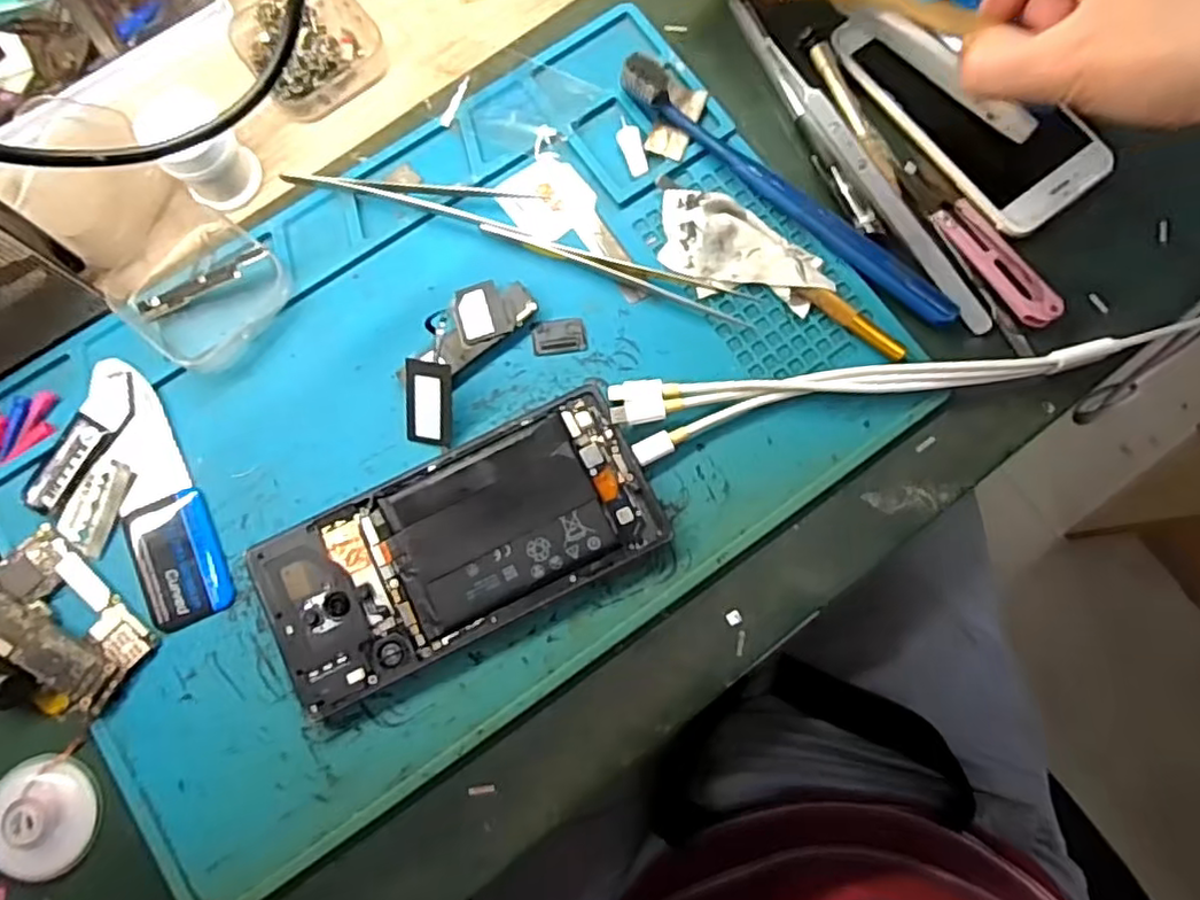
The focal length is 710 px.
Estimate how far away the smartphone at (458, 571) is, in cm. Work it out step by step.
Edges: (276, 640), (637, 459)
Physical span parallel to the image plane ≈ 16.9 cm
Apparent span = √((637 - 276)² + (640 - 459)²) = 404 px
Depth = focal length × physical span / apparent span = 710 × 16.9 / 404 = 29.7 cm
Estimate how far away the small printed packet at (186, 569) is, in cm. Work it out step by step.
Edges: (161, 501), (202, 620)
Physical span parallel to the image plane ≈ 5.2 cm
Apparent span = √((202 - 161)² + (620 - 501)²) = 126 px
Depth = focal length × physical span / apparent span = 710 × 5.2 / 126 = 29.3 cm
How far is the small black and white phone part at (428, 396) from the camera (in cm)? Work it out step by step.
Edges: (428, 361), (428, 444)
Physical span parallel to the image plane ≈ 3.5 cm
Apparent span = 444 - 361 = 83 px
Depth = focal length × physical span / apparent span = 710 × 3.5 / 83 = 29.9 cm
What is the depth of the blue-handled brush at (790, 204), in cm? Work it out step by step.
Edges: (623, 61), (949, 325)
Physical span parallel to the image plane ≈ 18.9 cm
Apparent span = √((949 - 623)² + (325 - 61)²) = 419 px
Depth = focal length × physical span / apparent span = 710 × 18.9 / 419 = 32.0 cm
